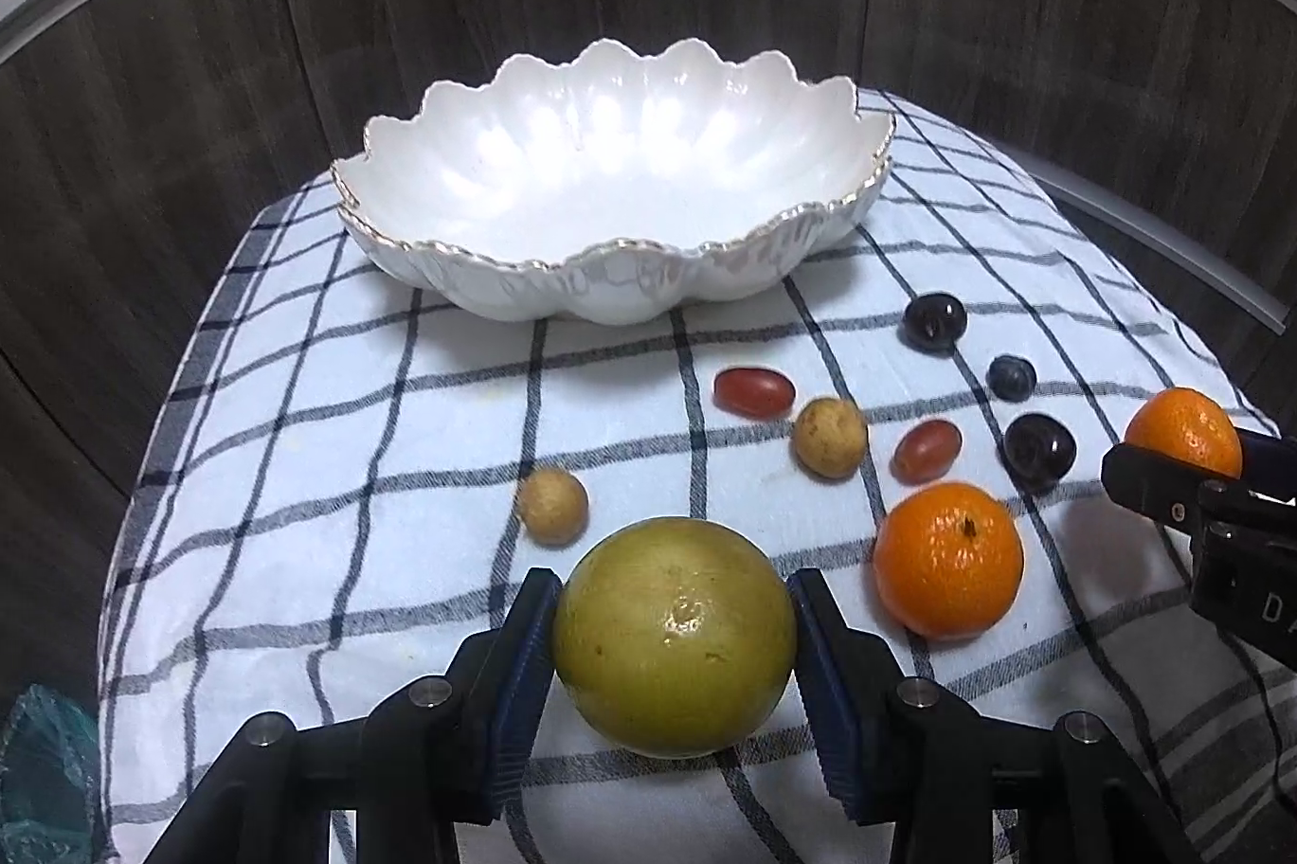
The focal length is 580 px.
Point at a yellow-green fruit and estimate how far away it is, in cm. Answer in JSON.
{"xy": [675, 636], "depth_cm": 8.8}
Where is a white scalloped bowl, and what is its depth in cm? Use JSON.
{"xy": [614, 264], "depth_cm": 17.4}
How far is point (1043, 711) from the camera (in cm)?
13.5
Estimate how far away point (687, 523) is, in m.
0.104
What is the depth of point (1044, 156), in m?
0.479
